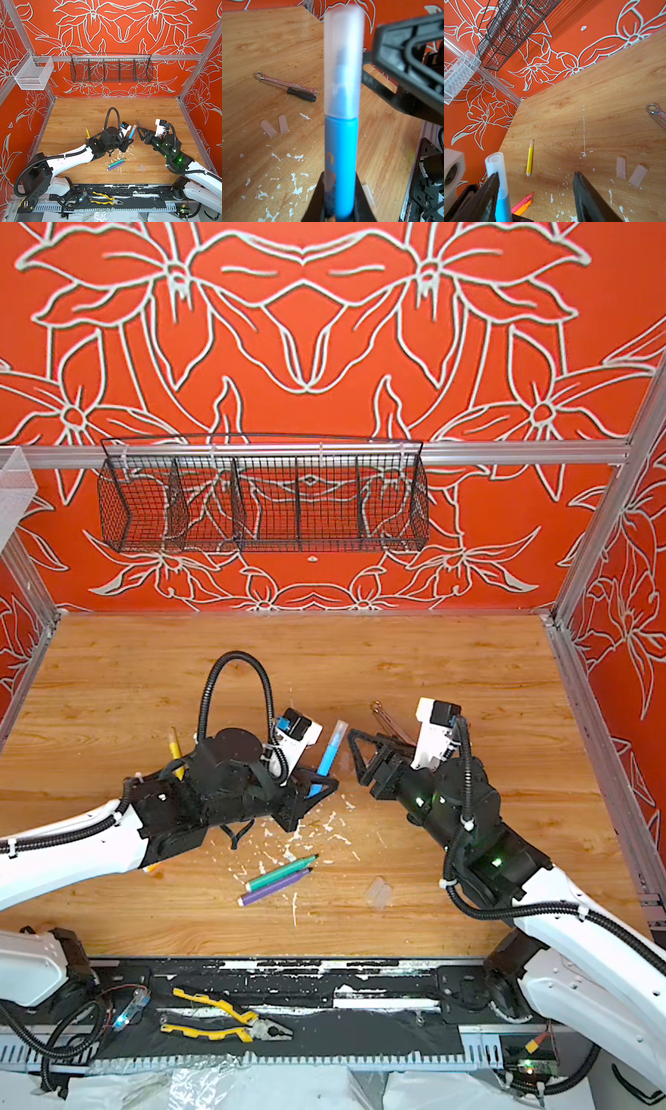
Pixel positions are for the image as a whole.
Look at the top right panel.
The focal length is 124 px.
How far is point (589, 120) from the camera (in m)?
0.384
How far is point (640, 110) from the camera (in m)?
0.292
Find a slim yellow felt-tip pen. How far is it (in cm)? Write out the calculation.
Pixel: (529, 157)
Opposite edges: (528, 176), (532, 140)
Size in pixels = sqrt((532 - 528)**2 + (176 - 140)**2) = 36 px
Actual size ~ 13.6 cm
Distance = focal length * actual size / size in pixels = 124 * 13.6 / 36 = 46.8 cm
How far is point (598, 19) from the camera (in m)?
0.433
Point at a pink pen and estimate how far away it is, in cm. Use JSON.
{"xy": [522, 201], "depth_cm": 38.5}
